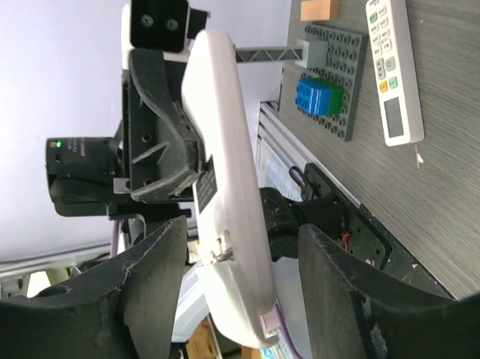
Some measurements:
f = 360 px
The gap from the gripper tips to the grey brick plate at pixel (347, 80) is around 0.331 m.
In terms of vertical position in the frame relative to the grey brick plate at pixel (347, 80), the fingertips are further down.
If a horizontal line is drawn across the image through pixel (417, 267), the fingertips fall above it.
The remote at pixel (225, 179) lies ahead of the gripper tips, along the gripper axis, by 0.013 m.
